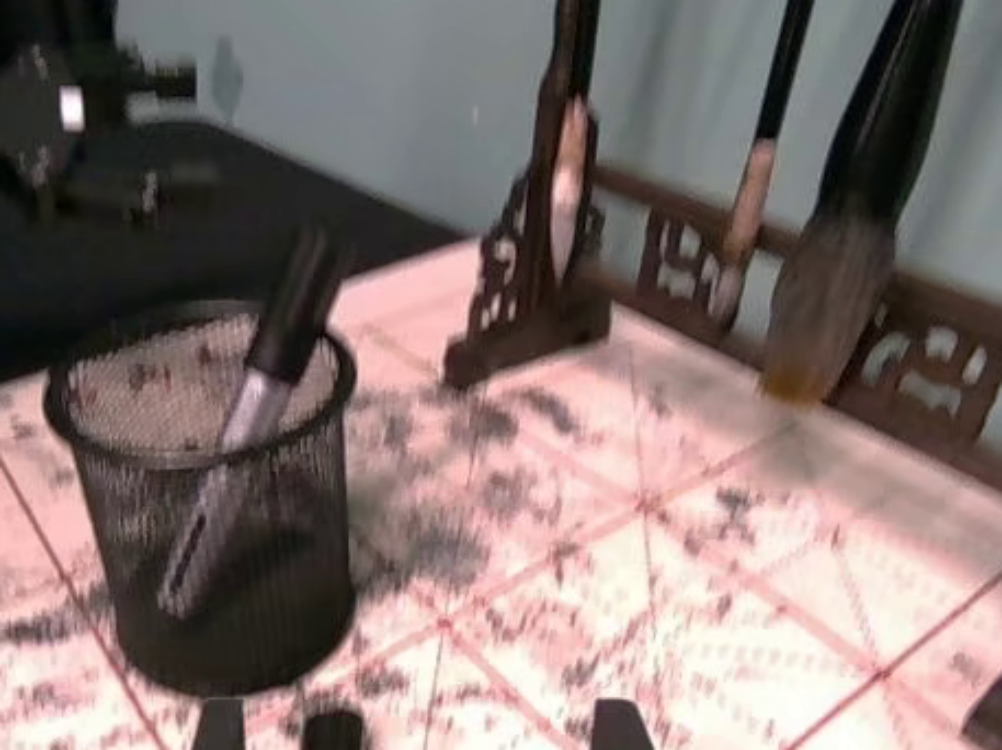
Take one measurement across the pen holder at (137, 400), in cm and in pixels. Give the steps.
True size ≈ 12.5 cm
Opposite edges: (199, 303), (199, 694)
Size in the image = 694 - 303 = 391 px
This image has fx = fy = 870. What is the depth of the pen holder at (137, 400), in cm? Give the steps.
Distance = focal length * true size / size in the image = 870 * 12.5 / 391 = 27.8 cm
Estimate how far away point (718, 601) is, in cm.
29.8
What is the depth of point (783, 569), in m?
0.31
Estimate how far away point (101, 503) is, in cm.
23.6
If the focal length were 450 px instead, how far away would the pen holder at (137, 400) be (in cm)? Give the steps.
Distance = focal length * true size / size in the image = 450 * 12.5 / 391 = 14.4 cm
